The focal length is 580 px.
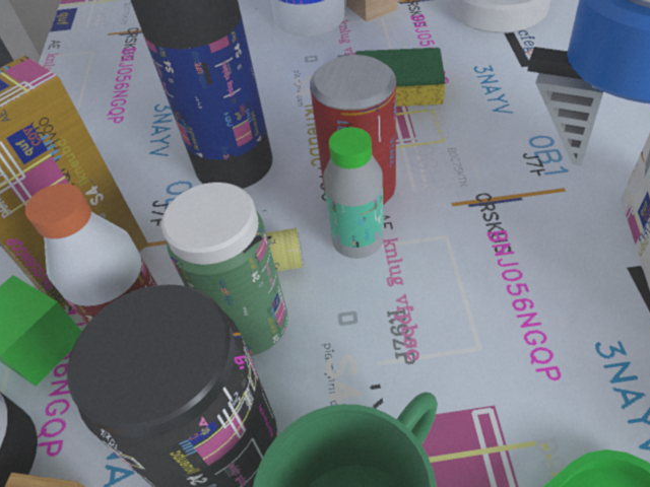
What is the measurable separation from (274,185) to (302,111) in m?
0.109

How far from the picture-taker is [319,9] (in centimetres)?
67.6

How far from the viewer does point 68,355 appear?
1.491 ft

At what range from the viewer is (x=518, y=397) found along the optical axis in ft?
1.302

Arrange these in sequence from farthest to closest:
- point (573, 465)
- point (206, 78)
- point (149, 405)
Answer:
point (206, 78) > point (573, 465) > point (149, 405)

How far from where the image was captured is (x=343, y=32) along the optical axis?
698 millimetres

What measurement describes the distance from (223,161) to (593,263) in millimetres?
325

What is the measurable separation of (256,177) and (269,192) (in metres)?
0.020

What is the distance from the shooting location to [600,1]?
20.8 centimetres

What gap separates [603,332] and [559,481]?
0.425 ft

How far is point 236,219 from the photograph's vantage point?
0.349 metres

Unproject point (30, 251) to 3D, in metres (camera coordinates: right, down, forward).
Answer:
(-0.209, 0.005, 0.430)

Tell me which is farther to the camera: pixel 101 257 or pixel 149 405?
pixel 101 257

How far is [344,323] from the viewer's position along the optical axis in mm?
448

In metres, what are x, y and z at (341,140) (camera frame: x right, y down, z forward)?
(0.012, -0.074, 0.415)

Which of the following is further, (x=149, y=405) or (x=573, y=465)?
(x=573, y=465)

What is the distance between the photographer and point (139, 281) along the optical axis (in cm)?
37.7

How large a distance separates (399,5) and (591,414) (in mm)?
546

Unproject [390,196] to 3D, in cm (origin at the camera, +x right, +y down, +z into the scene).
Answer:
(5.8, -4.2, 51.5)

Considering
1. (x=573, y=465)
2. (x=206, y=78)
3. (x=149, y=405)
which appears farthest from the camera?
(x=206, y=78)

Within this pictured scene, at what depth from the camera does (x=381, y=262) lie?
0.481 meters

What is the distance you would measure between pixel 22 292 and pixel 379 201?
10.55 inches
